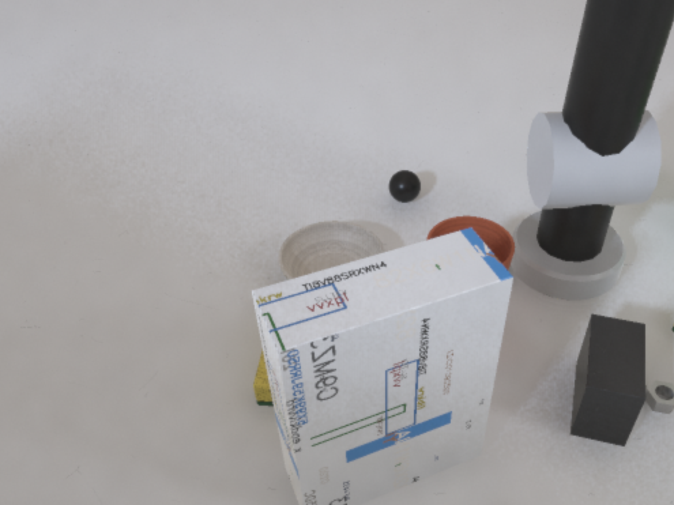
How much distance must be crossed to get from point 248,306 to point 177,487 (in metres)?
0.21

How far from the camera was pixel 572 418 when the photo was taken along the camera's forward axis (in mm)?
571

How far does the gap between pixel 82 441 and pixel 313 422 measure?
262 mm

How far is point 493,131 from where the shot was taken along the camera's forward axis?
3.115 ft

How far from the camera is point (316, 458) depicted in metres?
0.47

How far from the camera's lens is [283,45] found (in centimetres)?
118.2

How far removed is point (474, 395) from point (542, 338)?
7.55 inches

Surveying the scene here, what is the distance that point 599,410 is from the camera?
534 millimetres

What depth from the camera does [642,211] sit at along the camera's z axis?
2.617ft

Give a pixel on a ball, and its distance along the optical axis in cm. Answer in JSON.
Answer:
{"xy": [405, 185], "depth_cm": 80.3}

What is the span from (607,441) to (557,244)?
0.695 feet

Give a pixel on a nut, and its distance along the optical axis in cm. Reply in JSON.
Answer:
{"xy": [665, 391], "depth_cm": 58.8}

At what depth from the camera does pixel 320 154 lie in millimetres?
921

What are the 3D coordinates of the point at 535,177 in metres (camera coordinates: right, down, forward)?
(0.198, -0.075, 0.657)

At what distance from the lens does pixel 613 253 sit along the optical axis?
0.69 meters

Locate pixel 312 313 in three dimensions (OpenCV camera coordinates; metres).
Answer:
(-0.015, 0.037, 0.403)
